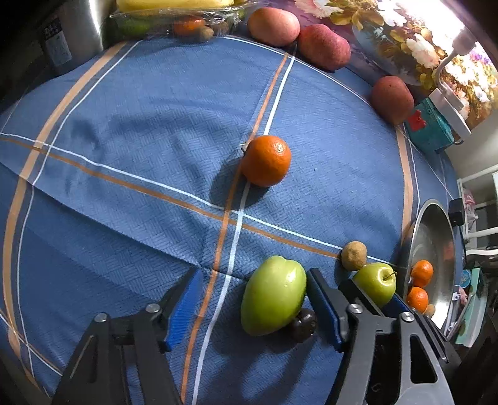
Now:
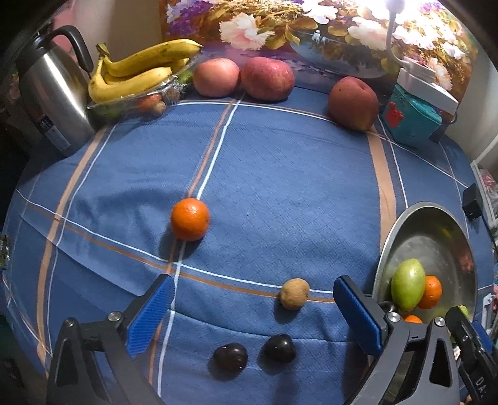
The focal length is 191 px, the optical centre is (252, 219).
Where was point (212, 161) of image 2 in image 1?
[273, 104]
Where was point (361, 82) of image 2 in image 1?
[405, 86]
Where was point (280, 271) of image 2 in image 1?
[341, 233]
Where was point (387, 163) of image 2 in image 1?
[408, 158]
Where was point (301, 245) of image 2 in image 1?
[357, 211]
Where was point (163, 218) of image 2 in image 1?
[217, 153]
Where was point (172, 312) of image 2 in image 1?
[227, 277]
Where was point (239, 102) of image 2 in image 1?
[294, 57]
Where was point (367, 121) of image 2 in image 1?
[402, 119]
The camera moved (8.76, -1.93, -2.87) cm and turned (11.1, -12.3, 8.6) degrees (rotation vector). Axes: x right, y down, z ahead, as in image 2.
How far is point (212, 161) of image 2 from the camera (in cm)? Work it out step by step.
In image 1: (273, 104)
Lens distortion: too large to triangulate
Depth by eye: about 20.1 cm
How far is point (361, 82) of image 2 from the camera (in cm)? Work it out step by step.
In image 1: (405, 86)
Lens distortion: too large to triangulate
Depth by eye: about 18.1 cm
